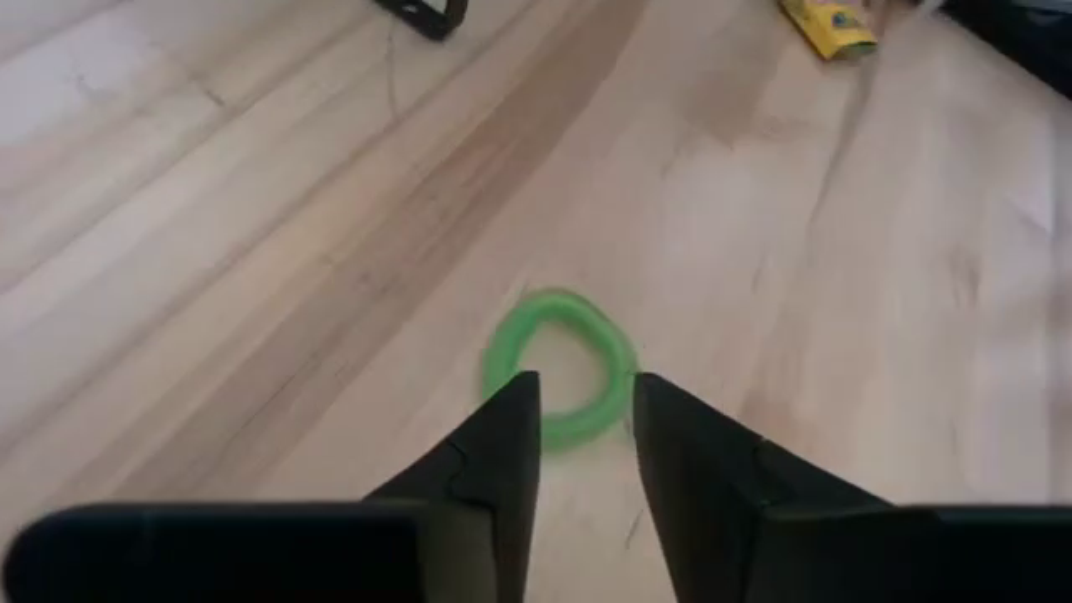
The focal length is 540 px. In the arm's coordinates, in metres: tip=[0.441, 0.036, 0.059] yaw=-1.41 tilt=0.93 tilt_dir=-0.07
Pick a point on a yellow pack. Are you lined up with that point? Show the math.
Yellow pack: pixel (846, 32)
Where the gripper would land if lowered straight down: (517, 473)
Error right in the picture ≈ 0.177 m
Error up in the picture ≈ 0.249 m
Picture right, in the arm's axes = (cos(yaw), sin(yaw)) = (cos(-1.41), sin(-1.41)) = (0.160, -0.987)
Picture up, in the arm's axes = (-sin(yaw), cos(yaw)) = (0.987, 0.160)
Move = error right · picture right + error up · picture up = 0.177 · (0.160, -0.987) + 0.249 · (0.987, 0.160) = (0.274, -0.135) m
Goal = tip + move = (0.441, 0.036) + (0.274, -0.135) = (0.715, -0.099) m
Distance to move = √(0.274² + (-0.135)²) = 0.305 m
Lined up (within 0.02 m)? 0.305 ≥ 0.02, so no
